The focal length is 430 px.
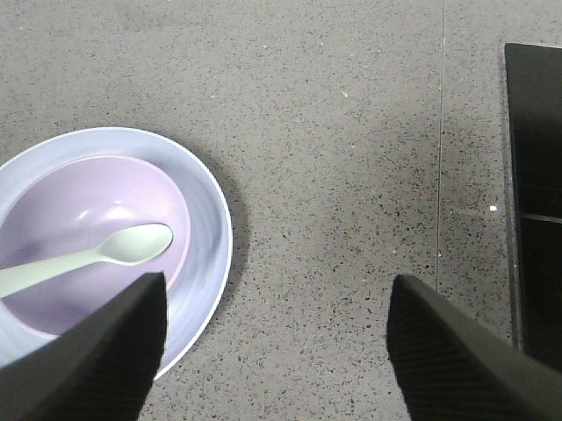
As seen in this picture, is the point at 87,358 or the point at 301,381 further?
the point at 301,381

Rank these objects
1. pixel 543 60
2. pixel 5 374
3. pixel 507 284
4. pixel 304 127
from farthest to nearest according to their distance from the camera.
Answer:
pixel 543 60, pixel 304 127, pixel 507 284, pixel 5 374

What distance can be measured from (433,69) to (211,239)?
0.912 ft

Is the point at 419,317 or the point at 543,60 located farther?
the point at 543,60

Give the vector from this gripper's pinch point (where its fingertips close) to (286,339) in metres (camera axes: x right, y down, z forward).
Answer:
(0.004, 0.075, 0.198)

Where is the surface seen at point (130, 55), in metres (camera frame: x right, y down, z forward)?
(-0.158, -0.148, 0.457)

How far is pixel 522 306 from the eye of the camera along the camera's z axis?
0.325m

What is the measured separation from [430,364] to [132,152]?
33.6 centimetres

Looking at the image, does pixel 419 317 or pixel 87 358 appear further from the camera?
pixel 419 317

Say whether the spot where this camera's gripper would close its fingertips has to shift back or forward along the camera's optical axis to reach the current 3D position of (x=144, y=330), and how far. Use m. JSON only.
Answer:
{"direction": "back", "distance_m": 0.027}

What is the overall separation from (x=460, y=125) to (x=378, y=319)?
7.84 inches

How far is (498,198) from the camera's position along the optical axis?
1.205ft

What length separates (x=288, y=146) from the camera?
1.304ft

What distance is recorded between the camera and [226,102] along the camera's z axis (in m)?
0.423

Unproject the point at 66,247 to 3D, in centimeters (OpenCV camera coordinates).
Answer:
(-16.5, 3.9, 33.7)

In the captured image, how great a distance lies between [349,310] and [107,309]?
0.257m

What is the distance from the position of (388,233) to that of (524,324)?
11.4cm

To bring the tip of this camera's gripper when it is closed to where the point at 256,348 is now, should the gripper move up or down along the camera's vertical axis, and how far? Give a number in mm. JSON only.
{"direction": "down", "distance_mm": 80}

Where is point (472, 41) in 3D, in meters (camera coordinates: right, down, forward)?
(0.198, -0.161, 0.451)

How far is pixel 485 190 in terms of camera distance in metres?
0.371

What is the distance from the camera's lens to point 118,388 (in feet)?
0.262

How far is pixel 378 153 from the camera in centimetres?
39.1

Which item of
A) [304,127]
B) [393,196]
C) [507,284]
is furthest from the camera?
[304,127]

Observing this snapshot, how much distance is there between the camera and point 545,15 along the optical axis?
468mm

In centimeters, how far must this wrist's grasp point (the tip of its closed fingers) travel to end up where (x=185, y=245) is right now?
18.3

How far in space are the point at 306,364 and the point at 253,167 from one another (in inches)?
6.74

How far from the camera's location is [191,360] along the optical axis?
31.4cm
